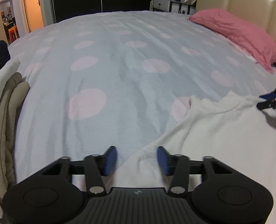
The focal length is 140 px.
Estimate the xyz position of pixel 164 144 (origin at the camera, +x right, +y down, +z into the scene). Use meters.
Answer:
(0.033, 0.041, 0.166)

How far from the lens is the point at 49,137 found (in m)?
0.168

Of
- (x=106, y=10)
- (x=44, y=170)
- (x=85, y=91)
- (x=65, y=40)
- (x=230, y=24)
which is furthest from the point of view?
(x=106, y=10)

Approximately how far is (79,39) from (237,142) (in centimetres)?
57.9

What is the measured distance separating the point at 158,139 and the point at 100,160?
87mm

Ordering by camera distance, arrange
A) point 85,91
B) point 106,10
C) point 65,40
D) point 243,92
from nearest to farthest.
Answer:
1. point 85,91
2. point 243,92
3. point 65,40
4. point 106,10

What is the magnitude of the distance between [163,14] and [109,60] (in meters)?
1.013

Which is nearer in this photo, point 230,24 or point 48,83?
point 48,83

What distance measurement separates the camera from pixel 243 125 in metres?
0.200

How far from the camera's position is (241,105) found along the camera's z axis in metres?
0.230

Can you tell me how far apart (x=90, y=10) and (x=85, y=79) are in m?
2.112

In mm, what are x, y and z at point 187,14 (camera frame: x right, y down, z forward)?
(552, -1102, 1181)

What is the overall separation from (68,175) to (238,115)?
0.925 ft

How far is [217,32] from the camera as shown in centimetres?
70.6

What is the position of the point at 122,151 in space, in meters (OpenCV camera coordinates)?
(-0.019, 0.049, 0.165)

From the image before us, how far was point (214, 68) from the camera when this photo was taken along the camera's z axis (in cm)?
33.8

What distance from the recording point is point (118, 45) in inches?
15.32

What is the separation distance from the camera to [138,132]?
0.185 metres

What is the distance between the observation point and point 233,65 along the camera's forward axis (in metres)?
0.379

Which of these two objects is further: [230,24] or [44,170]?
[230,24]

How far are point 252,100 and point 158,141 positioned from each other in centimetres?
27.6

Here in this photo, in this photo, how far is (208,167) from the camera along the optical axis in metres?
0.076

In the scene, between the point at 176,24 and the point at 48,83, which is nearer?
the point at 48,83
